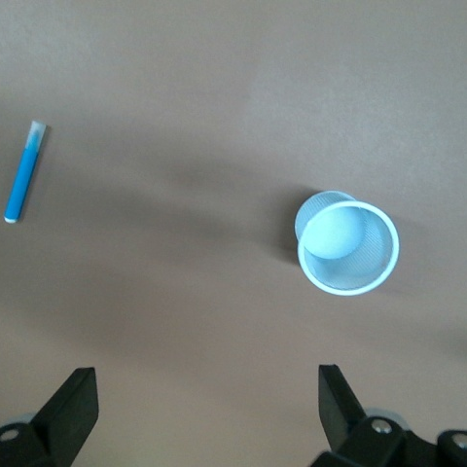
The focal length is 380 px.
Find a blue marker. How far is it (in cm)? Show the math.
Position in the image: (34, 138)
Endpoints: (10, 222), (39, 123)
Apparent span = sqrt((39 - 10)^2 + (222 - 123)^2) = 103 px
Physical span: about 12.9 cm
Depth = focal length * physical span / apparent span = 380 * 12.9 / 103 = 47.6 cm
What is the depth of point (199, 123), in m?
0.424
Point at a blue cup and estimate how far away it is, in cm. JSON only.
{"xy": [348, 240], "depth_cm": 43.2}
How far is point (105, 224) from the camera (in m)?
0.467
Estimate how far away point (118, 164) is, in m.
0.447
